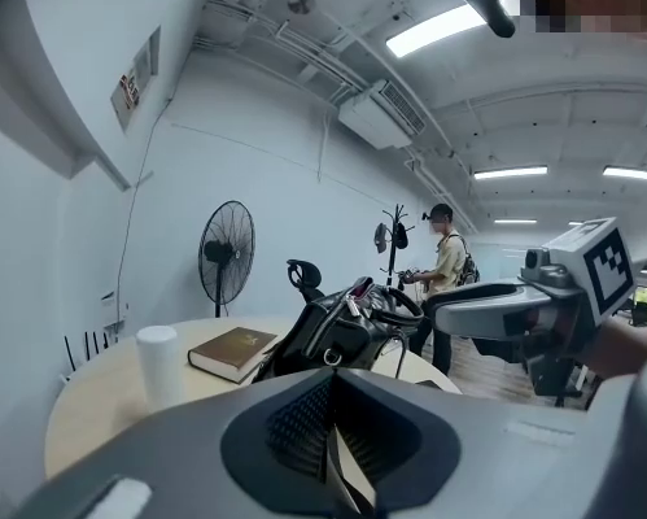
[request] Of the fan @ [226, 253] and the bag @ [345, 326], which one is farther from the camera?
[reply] the fan
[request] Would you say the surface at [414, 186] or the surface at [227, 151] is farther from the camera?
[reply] the surface at [414, 186]
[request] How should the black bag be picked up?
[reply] Grip it by its handles.
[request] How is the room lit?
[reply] Bright white ceiling lights illuminate the room.
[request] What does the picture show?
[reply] A wide-angle gripper view shows a round table with a black bag, a brown book and a white cylinder, with a fan and a person standing in the white room behind.
